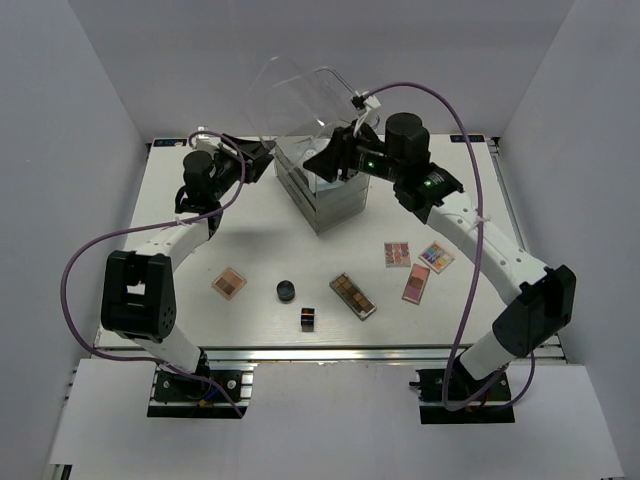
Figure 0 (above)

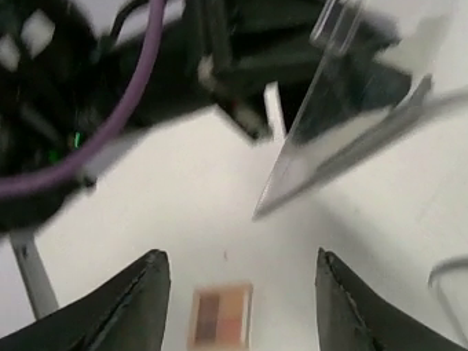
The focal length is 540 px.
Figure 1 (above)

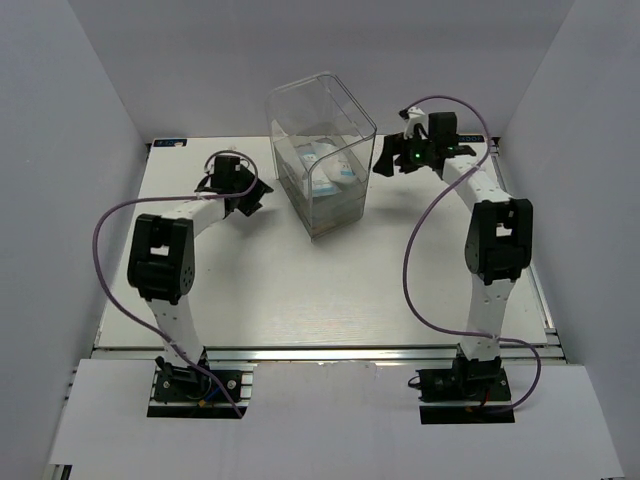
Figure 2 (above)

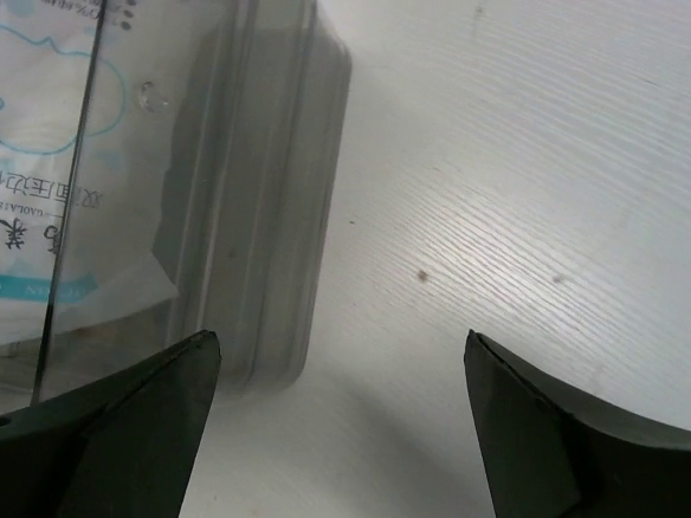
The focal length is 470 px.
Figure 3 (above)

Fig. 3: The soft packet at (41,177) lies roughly 4.4 inches from the fingertips.
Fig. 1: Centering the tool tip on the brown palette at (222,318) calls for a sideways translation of 1.5 inches to the left.
